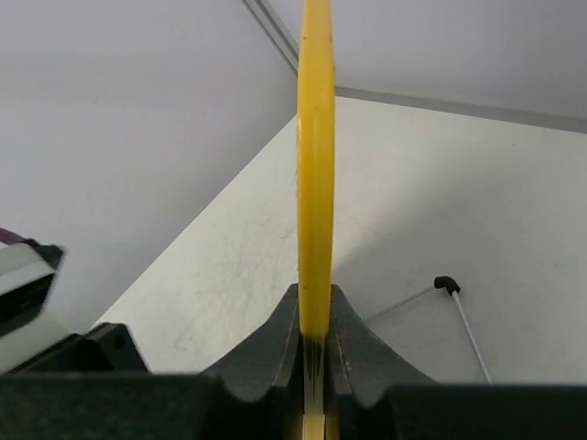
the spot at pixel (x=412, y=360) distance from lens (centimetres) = 38.0
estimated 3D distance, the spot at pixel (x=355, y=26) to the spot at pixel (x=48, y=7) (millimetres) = 447
